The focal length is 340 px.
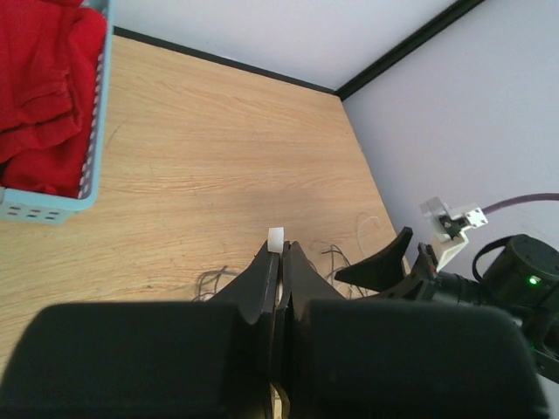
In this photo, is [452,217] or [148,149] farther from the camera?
[148,149]

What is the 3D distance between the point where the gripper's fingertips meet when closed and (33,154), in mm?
278

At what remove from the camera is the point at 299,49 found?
2.414 feet

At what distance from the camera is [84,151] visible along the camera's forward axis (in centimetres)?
32.8

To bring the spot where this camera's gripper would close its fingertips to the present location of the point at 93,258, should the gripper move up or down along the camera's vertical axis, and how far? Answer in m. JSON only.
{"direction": "down", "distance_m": 0.034}

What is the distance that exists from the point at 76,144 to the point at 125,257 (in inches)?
5.20

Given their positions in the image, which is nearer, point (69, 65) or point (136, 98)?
point (69, 65)

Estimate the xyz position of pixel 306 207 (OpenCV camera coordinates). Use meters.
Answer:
(0.050, -0.006, 0.644)

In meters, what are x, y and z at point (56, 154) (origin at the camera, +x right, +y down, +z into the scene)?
(-0.210, -0.052, 0.318)

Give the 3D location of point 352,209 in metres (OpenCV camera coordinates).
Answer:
(0.160, -0.003, 0.751)

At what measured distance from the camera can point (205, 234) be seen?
468 mm

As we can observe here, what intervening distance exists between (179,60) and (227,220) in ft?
0.920

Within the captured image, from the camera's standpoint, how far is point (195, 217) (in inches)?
18.38

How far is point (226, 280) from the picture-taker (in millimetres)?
464

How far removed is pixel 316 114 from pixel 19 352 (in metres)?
0.812

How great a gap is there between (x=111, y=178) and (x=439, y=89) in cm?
75.1

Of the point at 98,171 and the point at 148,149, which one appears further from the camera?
the point at 148,149

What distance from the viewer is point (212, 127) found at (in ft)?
1.815

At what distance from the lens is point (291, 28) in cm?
66.5

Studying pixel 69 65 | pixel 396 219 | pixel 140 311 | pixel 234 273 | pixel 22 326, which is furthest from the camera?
pixel 396 219

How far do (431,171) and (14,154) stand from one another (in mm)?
821

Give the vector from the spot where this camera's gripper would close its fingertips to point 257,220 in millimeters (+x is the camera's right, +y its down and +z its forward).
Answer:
(-29, -2, 395)

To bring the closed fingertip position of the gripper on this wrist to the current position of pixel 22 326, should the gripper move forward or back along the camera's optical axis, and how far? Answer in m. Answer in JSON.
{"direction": "forward", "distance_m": 0.150}

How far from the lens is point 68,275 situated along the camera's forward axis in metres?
0.338

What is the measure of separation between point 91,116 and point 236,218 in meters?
0.241

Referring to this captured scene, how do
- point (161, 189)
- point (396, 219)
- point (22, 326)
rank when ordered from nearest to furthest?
point (22, 326)
point (161, 189)
point (396, 219)

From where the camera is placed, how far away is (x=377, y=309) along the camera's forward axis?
0.034 m
